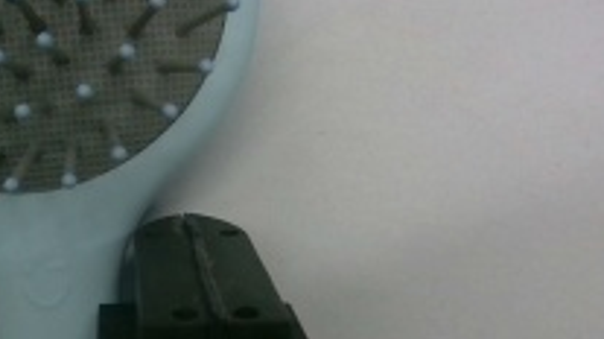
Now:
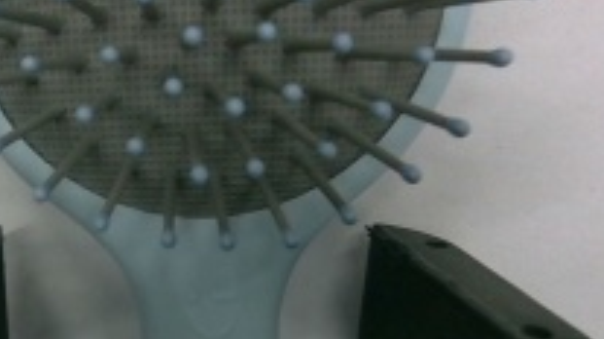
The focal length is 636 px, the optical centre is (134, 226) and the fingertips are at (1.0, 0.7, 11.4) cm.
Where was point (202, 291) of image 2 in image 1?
[35, 262]
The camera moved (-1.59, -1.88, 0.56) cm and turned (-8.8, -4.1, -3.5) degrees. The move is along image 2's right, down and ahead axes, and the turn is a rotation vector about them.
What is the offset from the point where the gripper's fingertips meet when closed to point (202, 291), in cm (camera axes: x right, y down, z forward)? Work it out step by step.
In image 1: (35, 262)
Lens distortion: small
Corrected for the turn = (35, 262) rotated by (8.8, 4.1, 3.5) degrees = (82, 160)
Parallax in y = 160 - 291 = -131 px
Pixels from centre = 160 - 226 = -66 px
Depth = (focal length * move down - pixels from centre * move ahead) / parallax = (636 * (-1.88) - (-66) * 0.56) / (-131) = (-1195.68 - (-36.96)) / (-131) = -1158.72 / (-131) = 8.8 cm
Right of the camera = (x - centre x) * depth / focal length = (202 - 134) * 8.8 / 636 = 0.9 cm
Down from the camera = (y - centre y) * depth / focal length = (291 - 226) * 8.8 / 636 = 0.9 cm
Offset = (right, down, depth) - fingertips = (0.9, 0.9, 8.8) - (1.0, 0.7, 11.4) = (-0.1, 0.2, -2.6) cm
Between the fingers? yes
